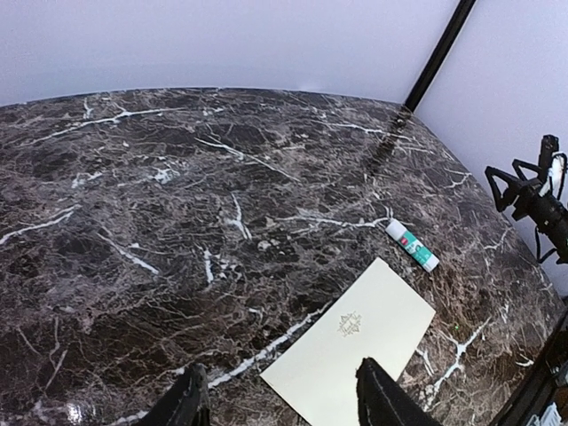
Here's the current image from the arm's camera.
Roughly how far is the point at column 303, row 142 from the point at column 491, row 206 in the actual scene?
Somewhere around 47 centimetres.

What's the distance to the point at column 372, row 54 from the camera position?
Its depth is about 68 centimetres.

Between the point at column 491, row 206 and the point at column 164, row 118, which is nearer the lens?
The point at column 164, row 118.

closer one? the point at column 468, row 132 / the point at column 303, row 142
Pretty sure it's the point at column 303, row 142.

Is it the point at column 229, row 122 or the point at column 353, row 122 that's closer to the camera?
The point at column 229, row 122, by the look of it.

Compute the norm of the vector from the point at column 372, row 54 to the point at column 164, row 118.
They're about 54 centimetres apart.

